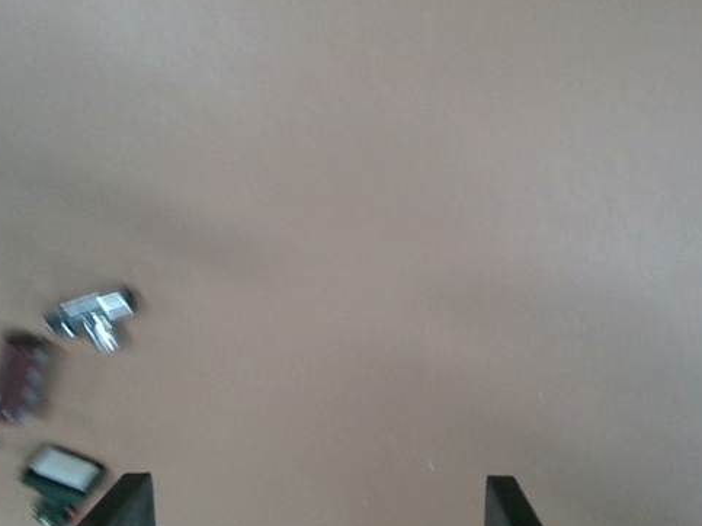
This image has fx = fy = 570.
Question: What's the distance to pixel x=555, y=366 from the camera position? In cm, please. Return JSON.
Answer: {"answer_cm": 39.8}

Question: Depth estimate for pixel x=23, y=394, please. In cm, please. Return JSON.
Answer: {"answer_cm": 39.3}

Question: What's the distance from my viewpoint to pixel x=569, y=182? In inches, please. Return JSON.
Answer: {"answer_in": 14.7}

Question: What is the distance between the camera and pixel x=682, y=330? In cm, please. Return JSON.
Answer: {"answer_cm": 39.0}

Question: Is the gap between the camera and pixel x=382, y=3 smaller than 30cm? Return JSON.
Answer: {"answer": false}

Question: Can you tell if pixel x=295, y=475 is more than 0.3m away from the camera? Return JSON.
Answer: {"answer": true}

